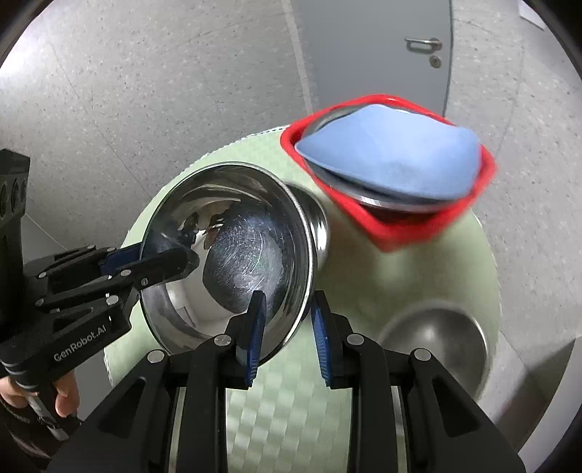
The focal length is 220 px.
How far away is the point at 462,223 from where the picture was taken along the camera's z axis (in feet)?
0.659

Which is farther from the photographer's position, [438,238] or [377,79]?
[377,79]

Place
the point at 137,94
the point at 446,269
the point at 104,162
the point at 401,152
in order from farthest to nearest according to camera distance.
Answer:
the point at 104,162, the point at 137,94, the point at 401,152, the point at 446,269

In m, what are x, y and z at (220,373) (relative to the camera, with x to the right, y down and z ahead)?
(-0.022, 0.044, 0.063)

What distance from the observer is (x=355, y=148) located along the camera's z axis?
227 millimetres

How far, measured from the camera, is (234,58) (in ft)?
2.636

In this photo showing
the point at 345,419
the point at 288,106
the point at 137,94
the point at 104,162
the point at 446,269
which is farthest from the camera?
the point at 288,106

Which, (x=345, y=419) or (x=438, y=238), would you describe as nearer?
(x=345, y=419)

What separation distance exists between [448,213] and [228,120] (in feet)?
3.907

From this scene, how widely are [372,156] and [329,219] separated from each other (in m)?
0.090

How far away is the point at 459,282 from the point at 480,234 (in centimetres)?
7.0

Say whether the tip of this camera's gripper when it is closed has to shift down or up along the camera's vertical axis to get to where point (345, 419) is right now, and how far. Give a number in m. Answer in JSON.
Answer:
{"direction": "down", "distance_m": 0.116}

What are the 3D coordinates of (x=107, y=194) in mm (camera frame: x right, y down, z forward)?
(-961, -250, 899)

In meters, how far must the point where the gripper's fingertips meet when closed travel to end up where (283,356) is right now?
0.088

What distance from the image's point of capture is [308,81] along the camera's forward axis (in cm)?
108.2

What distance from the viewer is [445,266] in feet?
0.619

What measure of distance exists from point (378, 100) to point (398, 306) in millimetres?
267

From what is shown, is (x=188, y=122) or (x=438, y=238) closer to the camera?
(x=438, y=238)

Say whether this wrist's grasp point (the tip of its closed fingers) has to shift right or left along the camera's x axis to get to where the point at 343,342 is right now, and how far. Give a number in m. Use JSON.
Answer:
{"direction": "right", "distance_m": 0.020}

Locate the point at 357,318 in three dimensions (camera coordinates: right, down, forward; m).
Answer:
(0.064, 0.070, 0.190)

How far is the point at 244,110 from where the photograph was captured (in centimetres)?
105.6

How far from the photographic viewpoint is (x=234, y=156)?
36.4cm

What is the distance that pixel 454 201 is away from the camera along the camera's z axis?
14.2 centimetres

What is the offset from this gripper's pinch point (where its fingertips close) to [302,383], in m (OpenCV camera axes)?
(0.012, 0.088, 0.039)

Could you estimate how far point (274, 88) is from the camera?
1.039 m

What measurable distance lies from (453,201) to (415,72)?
0.791 metres

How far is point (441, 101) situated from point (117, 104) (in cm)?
132.2
